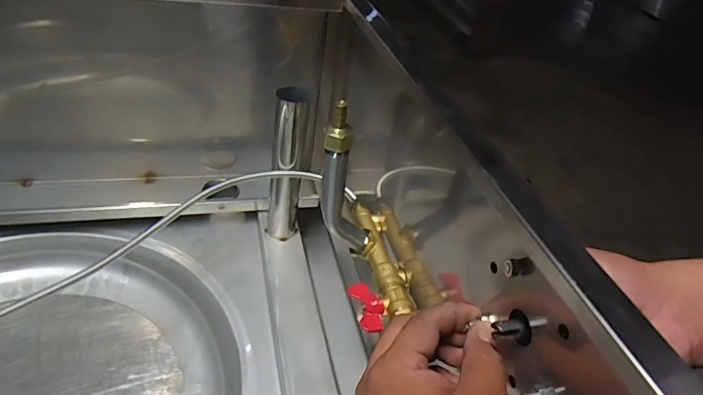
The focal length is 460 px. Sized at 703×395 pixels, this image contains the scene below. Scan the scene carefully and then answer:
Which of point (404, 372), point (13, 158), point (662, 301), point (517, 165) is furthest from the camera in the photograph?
point (517, 165)

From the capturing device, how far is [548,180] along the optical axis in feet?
7.974

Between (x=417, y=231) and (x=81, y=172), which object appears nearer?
(x=417, y=231)

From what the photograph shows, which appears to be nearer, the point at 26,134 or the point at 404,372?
the point at 404,372

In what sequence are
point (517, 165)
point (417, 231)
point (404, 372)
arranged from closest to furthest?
1. point (404, 372)
2. point (417, 231)
3. point (517, 165)

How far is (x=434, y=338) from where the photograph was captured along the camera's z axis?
10.09 inches

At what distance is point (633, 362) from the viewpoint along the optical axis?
0.513 ft

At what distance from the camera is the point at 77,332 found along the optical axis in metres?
0.530

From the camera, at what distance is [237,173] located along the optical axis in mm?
674

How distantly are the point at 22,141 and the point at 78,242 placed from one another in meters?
0.200

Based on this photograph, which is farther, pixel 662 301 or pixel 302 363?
pixel 302 363

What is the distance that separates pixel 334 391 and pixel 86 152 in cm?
49.0

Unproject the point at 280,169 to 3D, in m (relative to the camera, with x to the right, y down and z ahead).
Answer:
(-0.081, -0.032, 0.520)

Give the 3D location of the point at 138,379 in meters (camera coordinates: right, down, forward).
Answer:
(-0.232, 0.199, 0.495)

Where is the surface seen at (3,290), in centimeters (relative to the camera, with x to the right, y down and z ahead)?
(-42.3, 11.3, 55.4)

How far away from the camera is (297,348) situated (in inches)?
18.34

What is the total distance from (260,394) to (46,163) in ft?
1.440

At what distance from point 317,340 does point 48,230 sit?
1.196 ft

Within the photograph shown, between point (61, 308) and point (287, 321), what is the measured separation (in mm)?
288

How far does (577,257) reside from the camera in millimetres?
195

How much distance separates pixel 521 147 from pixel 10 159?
2.308m

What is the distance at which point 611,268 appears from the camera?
0.269 m

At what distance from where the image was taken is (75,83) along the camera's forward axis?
848 millimetres
